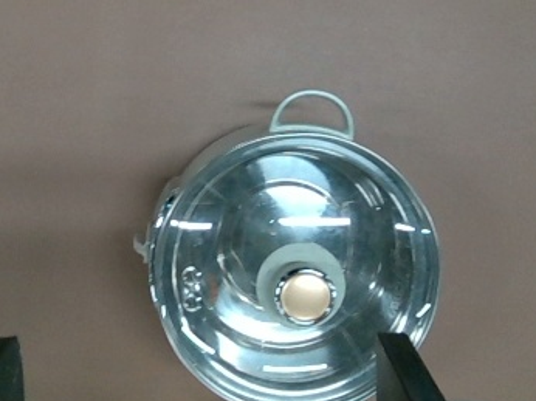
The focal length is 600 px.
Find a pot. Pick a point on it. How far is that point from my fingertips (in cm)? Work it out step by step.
Where the fingertips would meet: at (199, 344), depth ≈ 16.4 cm
Pot: at (288, 248), depth ≈ 47.5 cm
Forward = object depth - fingertip depth = 47.5 - 16.4 = 31.1 cm
Right of the fingertips ≈ 5.0 cm
Down from the fingertips ≈ 3.7 cm
Total distance = sqrt(forward^2 + right^2 + down^2) = sqrt(31.1^2 + 5.0^2 + 3.7^2) = 31.7 cm
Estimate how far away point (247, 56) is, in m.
0.622
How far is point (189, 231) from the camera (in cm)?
54.4
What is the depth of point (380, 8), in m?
0.623
